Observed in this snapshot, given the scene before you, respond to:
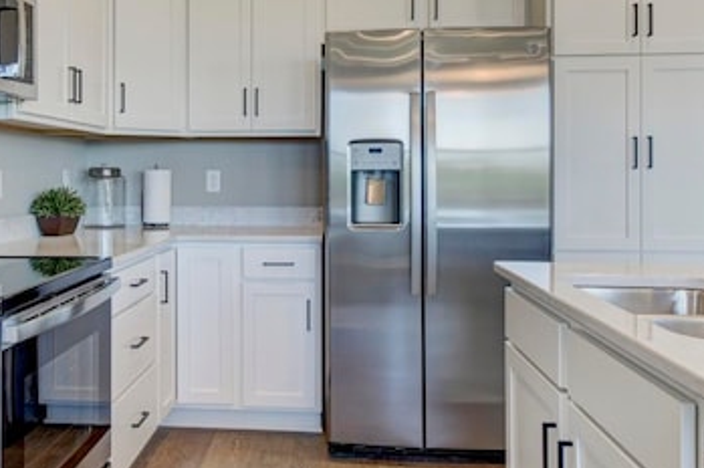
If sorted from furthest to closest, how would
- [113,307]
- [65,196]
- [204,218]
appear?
[204,218] > [65,196] > [113,307]

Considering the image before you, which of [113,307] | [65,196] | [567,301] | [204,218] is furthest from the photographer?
[204,218]

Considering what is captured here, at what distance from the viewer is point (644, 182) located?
10.3 ft

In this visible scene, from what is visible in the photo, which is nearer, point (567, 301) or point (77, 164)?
point (567, 301)

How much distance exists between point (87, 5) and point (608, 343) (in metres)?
2.36

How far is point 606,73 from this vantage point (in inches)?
122

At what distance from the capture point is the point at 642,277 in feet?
6.23

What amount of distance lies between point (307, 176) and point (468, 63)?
1.13 m

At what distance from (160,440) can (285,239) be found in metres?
1.06

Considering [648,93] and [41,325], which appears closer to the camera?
[41,325]

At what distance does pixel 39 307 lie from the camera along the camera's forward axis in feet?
5.20

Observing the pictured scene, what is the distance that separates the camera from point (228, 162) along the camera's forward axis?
3.61 metres

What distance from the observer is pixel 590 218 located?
3.15 meters

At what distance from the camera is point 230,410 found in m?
3.17

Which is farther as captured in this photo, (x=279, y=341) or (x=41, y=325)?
(x=279, y=341)

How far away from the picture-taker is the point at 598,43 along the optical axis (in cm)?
308

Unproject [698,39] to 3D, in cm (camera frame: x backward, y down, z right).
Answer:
(-310, -86, 149)

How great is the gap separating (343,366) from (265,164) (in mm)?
1208

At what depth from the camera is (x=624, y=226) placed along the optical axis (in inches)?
124

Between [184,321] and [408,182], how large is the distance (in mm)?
1193

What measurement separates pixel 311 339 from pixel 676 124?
186 cm

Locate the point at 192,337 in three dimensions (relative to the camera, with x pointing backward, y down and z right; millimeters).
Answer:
(-3101, 472, -735)

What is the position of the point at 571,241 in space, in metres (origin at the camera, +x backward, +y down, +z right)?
(-3.15, 0.02, 0.95)
